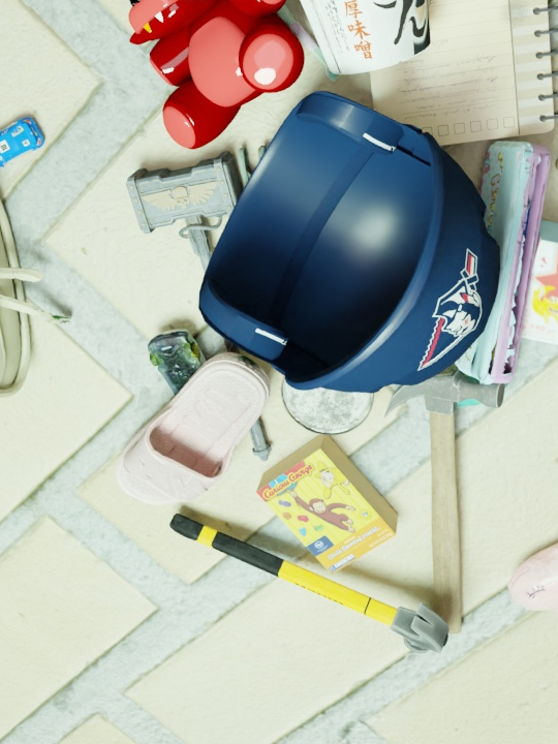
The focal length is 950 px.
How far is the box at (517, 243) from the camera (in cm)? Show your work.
Edge pixels: (519, 141), (487, 384)
Real size ≈ 21.8 cm
Apparent size = √((519 − 487)² + (384 − 141)²) = 245 px
Depth = focal length × real size ÷ apparent size = 950 × 21.8 ÷ 245 = 84.5 cm
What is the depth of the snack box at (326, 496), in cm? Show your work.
Edge pixels: (288, 456), (370, 550)
Real size ≈ 13.3 cm
Apparent size = √((370 − 288)² + (550 − 456)²) = 125 px
Depth = focal length × real size ÷ apparent size = 950 × 13.3 ÷ 125 = 101.1 cm
